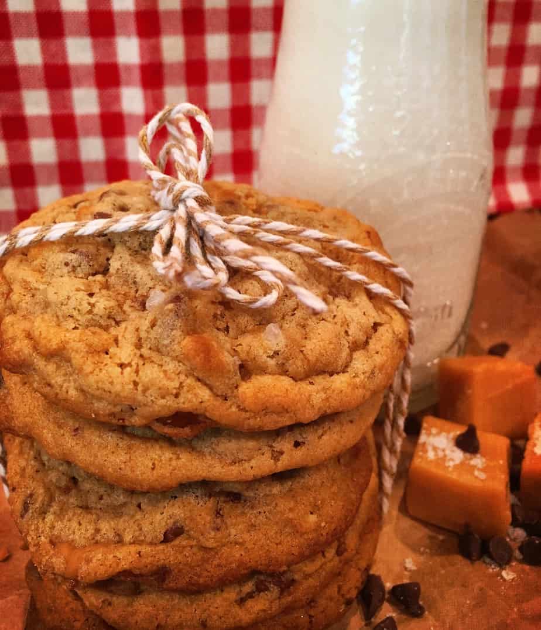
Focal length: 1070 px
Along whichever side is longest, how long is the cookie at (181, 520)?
2.8 inches
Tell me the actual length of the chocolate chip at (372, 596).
0.4 inches
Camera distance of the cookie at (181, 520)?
8.7 inches
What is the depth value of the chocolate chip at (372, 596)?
9.8 inches
